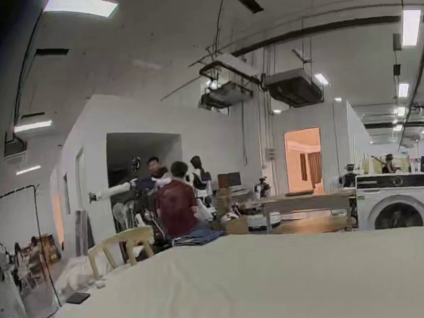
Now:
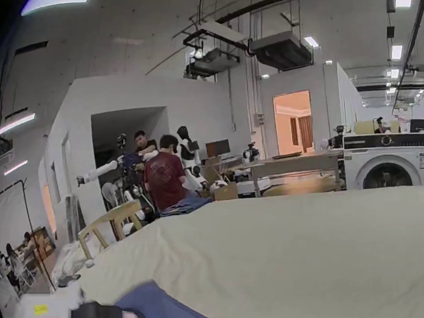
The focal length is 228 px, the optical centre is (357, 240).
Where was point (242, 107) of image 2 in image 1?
[254, 141]
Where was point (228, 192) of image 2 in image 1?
[239, 225]
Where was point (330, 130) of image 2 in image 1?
[339, 167]
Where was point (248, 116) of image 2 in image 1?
[259, 150]
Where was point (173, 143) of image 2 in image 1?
[185, 171]
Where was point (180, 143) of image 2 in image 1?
[193, 172]
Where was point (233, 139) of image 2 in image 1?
[245, 172]
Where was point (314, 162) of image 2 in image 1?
[326, 200]
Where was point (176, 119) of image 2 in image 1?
[190, 147]
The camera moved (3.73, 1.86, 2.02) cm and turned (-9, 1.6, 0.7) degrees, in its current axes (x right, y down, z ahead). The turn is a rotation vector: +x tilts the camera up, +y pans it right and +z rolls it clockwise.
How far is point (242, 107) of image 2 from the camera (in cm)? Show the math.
Same point in image 1: (254, 141)
Lens distortion: too large to triangulate
Depth ≈ 500.6 cm
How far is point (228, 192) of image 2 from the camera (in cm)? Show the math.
Same point in image 1: (239, 225)
Lens distortion: too large to triangulate
Depth ≈ 271.9 cm
